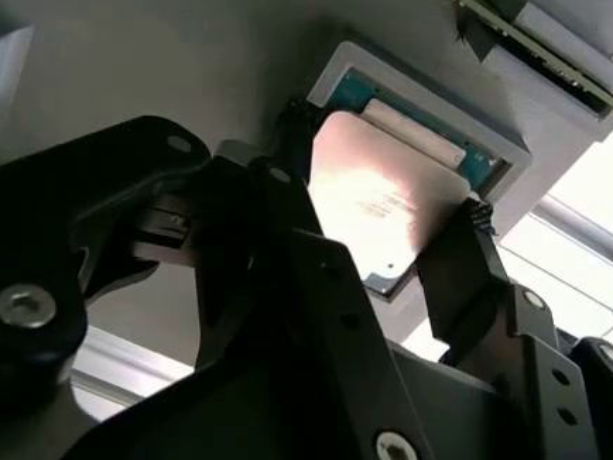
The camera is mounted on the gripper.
point-to-point distance the surface at column 184, row 433–the cpu at pixel column 383, row 213 (centimeters) = 9
point-to-point distance the surface at column 475, row 92–the surface at column 413, row 72 (centimeters) = 2
point-to-point distance the surface at column 60, row 203–the surface at column 463, row 115 (centimeters) = 9
point-to-point distance the surface at column 163, row 195–the surface at column 260, row 23 (centimeters) = 6
which farther the surface at column 163, row 195 or the cpu at pixel column 383, row 213 = cpu at pixel column 383, row 213
proximity winner the surface at column 60, row 203 vs the surface at column 260, row 23 = surface at column 60, row 203
